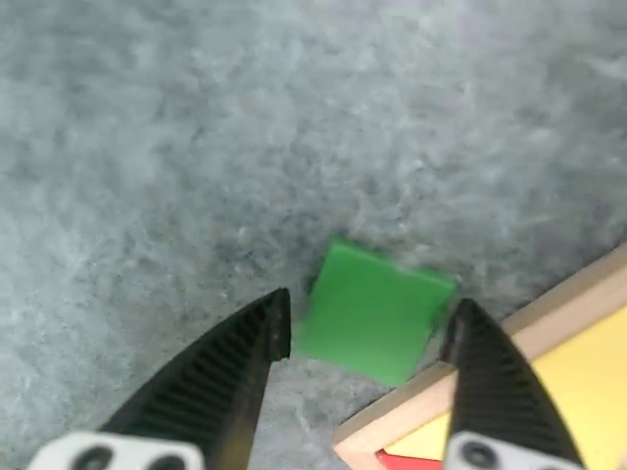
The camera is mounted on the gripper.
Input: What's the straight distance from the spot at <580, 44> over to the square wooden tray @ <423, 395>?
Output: 0.107 metres.
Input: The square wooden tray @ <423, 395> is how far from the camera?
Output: 0.138 metres.
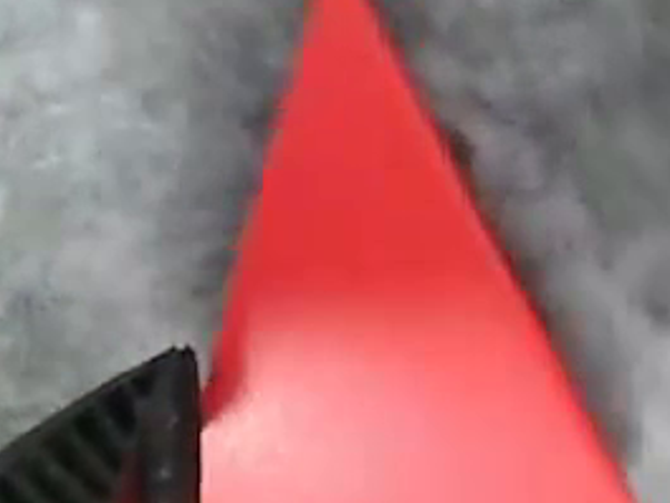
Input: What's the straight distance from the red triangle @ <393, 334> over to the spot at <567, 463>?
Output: 0.022 metres.
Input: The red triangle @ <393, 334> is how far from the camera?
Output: 0.119 metres.
